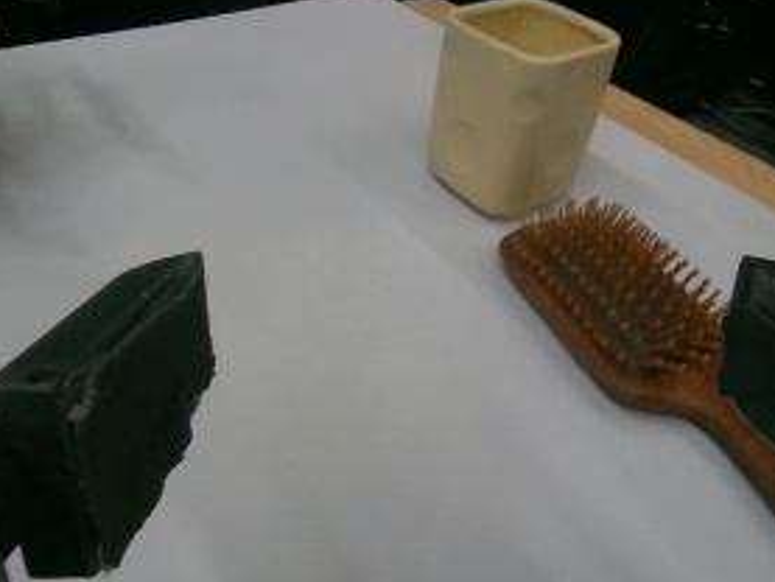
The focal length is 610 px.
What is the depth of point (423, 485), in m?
0.247
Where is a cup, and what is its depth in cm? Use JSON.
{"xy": [521, 99], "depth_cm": 32.4}
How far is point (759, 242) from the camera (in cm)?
39.2
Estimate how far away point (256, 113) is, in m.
0.461
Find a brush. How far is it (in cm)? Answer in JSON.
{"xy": [633, 300], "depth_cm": 29.5}
